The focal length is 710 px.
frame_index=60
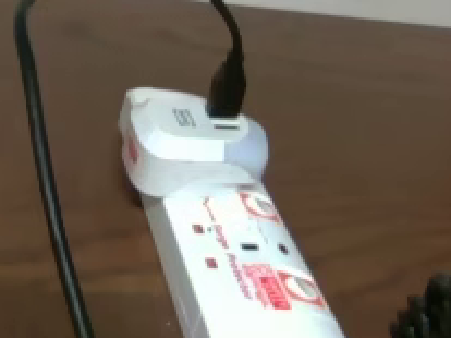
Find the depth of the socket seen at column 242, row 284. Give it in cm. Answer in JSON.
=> {"answer_cm": 31.9}
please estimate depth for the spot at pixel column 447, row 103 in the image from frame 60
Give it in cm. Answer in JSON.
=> {"answer_cm": 58.5}
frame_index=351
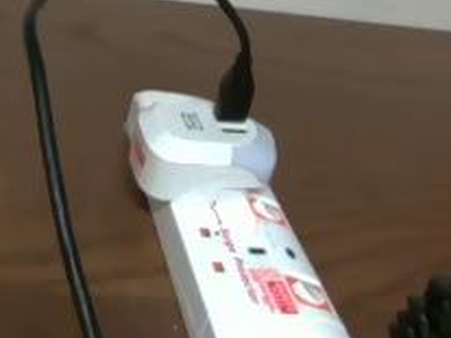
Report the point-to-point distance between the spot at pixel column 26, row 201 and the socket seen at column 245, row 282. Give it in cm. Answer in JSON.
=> {"answer_cm": 11.8}
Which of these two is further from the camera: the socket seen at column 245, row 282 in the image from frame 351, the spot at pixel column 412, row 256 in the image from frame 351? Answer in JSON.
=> {"answer": "spot at pixel column 412, row 256 in the image from frame 351"}
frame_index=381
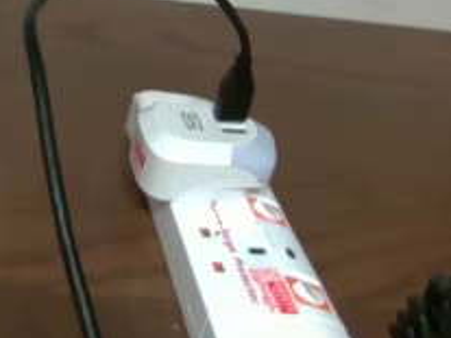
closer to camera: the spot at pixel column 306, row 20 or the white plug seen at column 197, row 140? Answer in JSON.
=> {"answer": "white plug seen at column 197, row 140"}
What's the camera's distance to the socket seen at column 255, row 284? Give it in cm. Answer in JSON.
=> {"answer_cm": 32.2}
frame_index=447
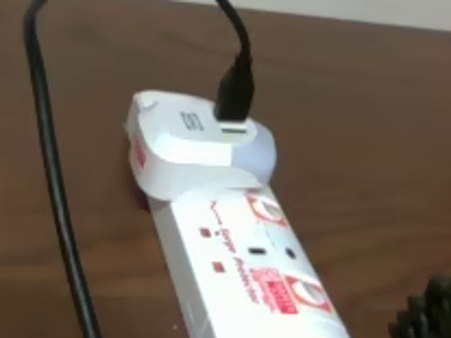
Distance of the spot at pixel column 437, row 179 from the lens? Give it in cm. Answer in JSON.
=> {"answer_cm": 49.0}
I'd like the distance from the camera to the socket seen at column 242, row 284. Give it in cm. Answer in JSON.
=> {"answer_cm": 32.0}
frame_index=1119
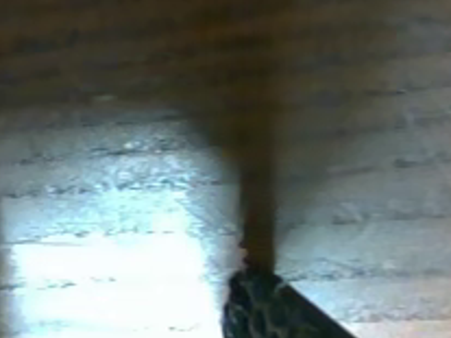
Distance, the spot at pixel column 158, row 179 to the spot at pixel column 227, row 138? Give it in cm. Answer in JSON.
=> {"answer_cm": 1.0}
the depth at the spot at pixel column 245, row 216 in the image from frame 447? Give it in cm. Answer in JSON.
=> {"answer_cm": 35.0}
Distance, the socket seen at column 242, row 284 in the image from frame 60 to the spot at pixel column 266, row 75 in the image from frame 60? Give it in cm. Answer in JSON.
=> {"answer_cm": 26.0}
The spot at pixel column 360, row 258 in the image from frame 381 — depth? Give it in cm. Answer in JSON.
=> {"answer_cm": 40.4}
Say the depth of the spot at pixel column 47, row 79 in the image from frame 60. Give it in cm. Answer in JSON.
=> {"answer_cm": 45.8}
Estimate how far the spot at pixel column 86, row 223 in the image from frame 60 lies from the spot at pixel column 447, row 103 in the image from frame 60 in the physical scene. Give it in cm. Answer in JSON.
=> {"answer_cm": 33.4}
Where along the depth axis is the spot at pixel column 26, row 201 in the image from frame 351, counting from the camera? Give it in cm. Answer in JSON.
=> {"answer_cm": 35.9}
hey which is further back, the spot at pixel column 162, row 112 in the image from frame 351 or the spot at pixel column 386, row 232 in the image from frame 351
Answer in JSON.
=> {"answer": "spot at pixel column 386, row 232 in the image from frame 351"}
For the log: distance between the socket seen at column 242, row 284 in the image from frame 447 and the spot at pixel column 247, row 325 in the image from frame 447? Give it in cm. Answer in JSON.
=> {"answer_cm": 2.2}
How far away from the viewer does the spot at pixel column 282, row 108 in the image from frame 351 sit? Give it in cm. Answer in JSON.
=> {"answer_cm": 51.4}
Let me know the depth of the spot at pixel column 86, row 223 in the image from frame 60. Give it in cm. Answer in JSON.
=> {"answer_cm": 35.6}
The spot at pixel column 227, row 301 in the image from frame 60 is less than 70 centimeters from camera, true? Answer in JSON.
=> {"answer": true}
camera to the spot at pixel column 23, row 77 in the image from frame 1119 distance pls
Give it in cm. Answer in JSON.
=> {"answer_cm": 7.5}
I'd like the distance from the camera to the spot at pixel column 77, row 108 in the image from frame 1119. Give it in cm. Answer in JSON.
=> {"answer_cm": 7.8}
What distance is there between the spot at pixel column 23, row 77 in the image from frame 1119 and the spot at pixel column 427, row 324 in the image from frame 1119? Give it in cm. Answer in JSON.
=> {"answer_cm": 6.4}
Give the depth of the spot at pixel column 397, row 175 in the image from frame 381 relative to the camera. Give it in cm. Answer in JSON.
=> {"answer_cm": 48.3}
